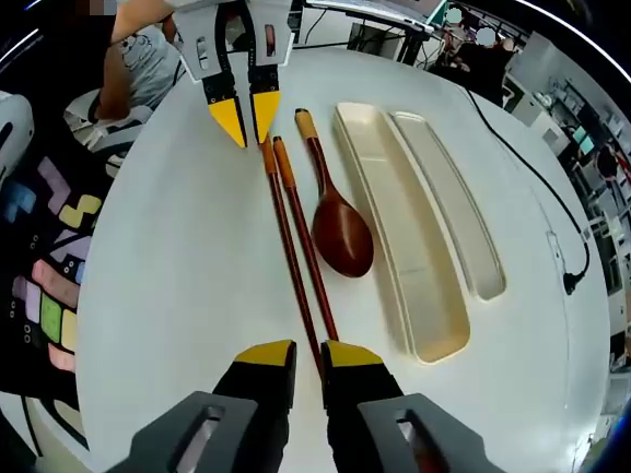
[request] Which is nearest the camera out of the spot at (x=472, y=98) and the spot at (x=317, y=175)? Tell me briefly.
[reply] Looks like the spot at (x=317, y=175).
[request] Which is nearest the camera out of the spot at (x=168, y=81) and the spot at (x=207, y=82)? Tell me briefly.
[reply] Looks like the spot at (x=207, y=82).
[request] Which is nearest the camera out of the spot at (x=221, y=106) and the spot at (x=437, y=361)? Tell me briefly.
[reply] Looks like the spot at (x=437, y=361).
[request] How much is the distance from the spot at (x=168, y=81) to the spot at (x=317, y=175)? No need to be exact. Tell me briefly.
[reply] They're about 594 mm apart.
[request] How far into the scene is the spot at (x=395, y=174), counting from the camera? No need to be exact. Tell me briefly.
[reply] 200 mm from the camera.
